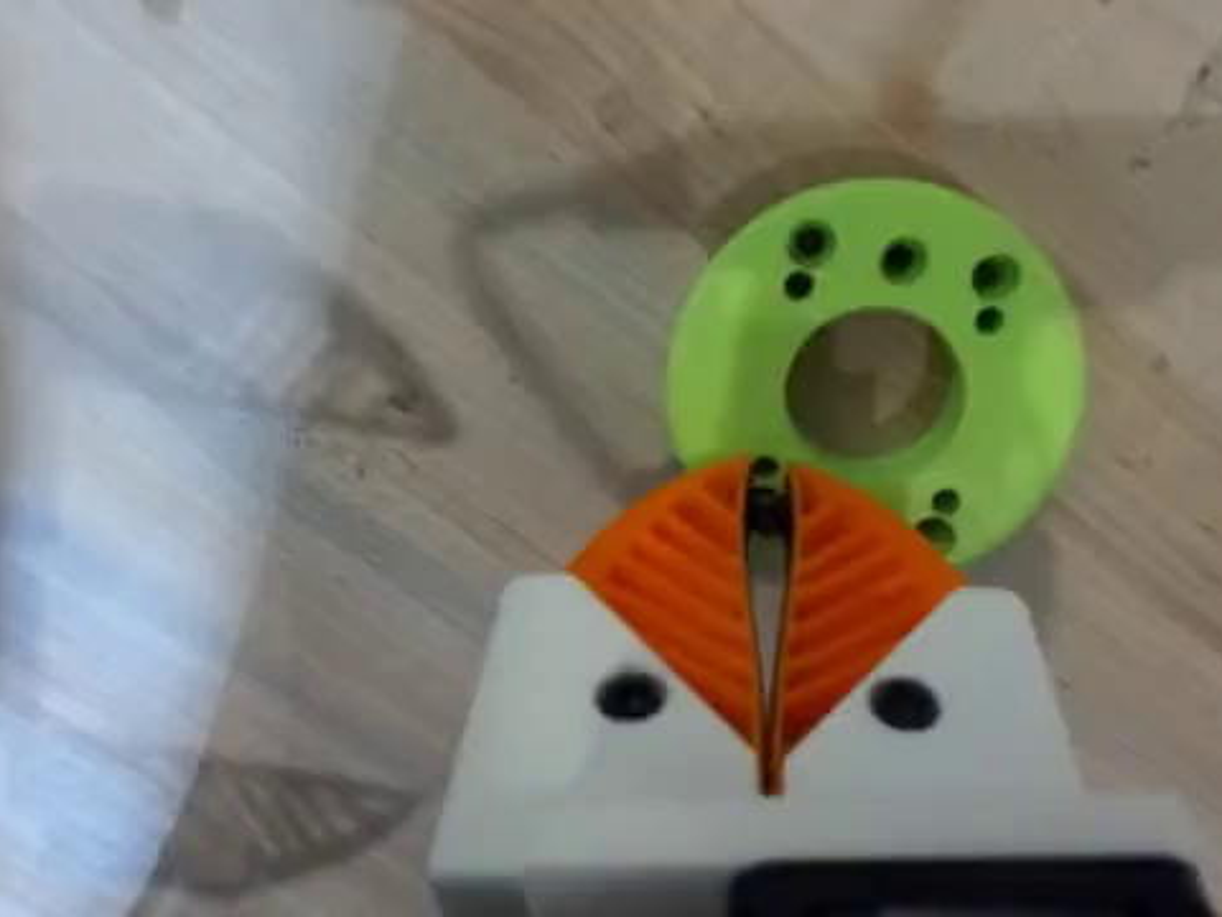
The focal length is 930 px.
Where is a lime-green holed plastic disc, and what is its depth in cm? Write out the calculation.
Location: (871, 243)
Edges: (697, 283), (1077, 421)
Span in the image = √((1077 - 697)² + (421 - 283)²) = 404 px
Physical span ≈ 8.9 cm
Distance from the camera = focal length × physical span / span in the image = 930 × 8.9 / 404 = 20.5 cm
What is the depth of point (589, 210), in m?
0.209
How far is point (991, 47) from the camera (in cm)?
19.9
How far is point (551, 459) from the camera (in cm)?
22.4
